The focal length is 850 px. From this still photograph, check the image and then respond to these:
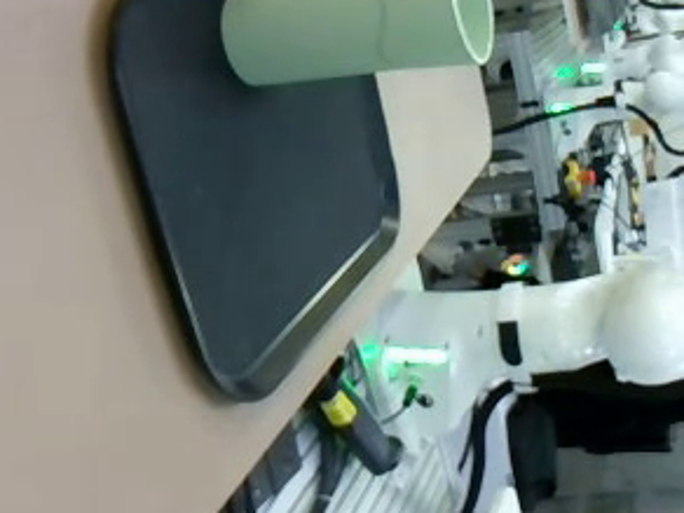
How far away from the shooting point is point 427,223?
86.4cm

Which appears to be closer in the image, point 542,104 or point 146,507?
point 146,507

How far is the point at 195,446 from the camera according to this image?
474mm

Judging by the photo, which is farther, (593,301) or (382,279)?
(593,301)

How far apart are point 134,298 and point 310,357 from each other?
7.71 inches

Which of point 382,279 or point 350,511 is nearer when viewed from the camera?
point 382,279

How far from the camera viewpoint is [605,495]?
13.479 ft

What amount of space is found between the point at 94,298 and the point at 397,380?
65.8 centimetres

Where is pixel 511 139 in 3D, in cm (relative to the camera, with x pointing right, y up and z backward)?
(48.4, 33.5, -239.3)

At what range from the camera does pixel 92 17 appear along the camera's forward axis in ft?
1.39

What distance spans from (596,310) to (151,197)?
67.1cm

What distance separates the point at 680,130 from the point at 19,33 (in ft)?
7.93

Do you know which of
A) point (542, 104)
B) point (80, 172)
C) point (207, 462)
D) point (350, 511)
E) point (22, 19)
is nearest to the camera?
point (22, 19)

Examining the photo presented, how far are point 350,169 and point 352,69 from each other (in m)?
0.18

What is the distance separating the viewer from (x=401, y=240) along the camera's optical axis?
79.4 centimetres

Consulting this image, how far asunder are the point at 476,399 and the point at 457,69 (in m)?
0.44

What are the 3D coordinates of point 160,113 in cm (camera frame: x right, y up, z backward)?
(-10.3, 7.9, -46.9)

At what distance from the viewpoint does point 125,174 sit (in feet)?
1.45

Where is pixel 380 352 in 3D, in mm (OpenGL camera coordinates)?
(46, -117, -1032)

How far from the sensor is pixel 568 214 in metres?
2.44

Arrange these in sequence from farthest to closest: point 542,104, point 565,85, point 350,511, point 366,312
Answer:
point 565,85 → point 542,104 → point 350,511 → point 366,312

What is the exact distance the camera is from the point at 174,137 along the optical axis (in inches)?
18.94

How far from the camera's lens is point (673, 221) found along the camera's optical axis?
246.6 centimetres
